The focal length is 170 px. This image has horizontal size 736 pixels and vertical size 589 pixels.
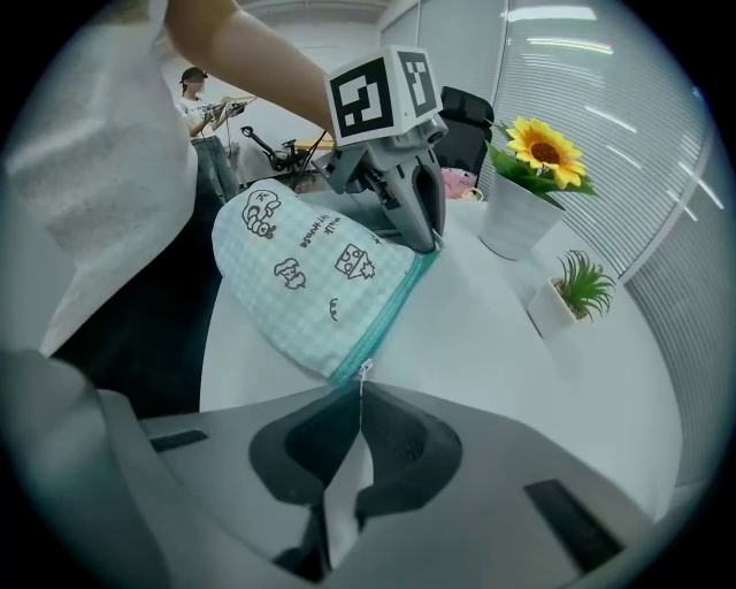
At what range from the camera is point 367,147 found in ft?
0.372

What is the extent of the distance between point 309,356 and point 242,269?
0.086 metres

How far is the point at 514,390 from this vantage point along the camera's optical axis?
4.10 inches

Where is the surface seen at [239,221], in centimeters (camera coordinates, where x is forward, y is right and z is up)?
(11.9, -10.1, 5.8)

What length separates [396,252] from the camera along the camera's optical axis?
0.149 m

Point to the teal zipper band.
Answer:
(397, 303)

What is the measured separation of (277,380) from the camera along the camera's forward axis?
116mm

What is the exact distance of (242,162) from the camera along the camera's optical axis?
1875mm

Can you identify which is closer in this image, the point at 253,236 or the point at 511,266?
the point at 253,236

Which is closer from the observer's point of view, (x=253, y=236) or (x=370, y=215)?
(x=253, y=236)

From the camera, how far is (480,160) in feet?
2.562

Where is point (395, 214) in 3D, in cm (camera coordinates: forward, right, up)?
(16.9, 3.2, 8.1)

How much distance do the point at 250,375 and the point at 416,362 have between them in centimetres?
13.1

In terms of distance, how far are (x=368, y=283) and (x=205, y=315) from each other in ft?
0.582

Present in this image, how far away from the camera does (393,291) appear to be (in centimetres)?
13.9

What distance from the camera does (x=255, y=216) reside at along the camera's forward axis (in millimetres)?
117

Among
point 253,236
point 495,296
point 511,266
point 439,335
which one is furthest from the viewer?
point 511,266

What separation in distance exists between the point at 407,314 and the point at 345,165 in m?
0.148
